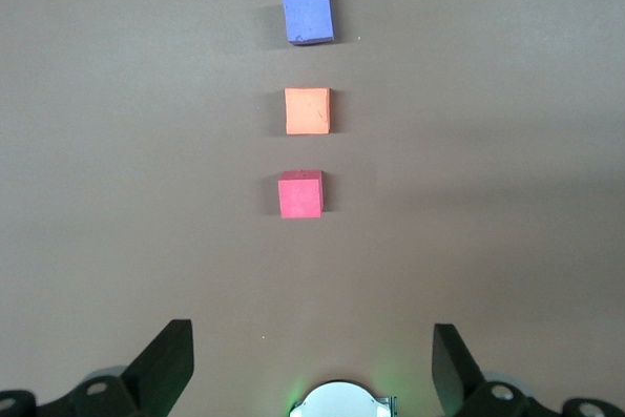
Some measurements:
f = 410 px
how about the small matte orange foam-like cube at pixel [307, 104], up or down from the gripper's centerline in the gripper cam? up
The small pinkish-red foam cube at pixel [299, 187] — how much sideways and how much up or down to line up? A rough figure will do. 5 centimetres to the left, then 3 centimetres up
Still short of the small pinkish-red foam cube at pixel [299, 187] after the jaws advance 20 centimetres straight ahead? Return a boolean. true
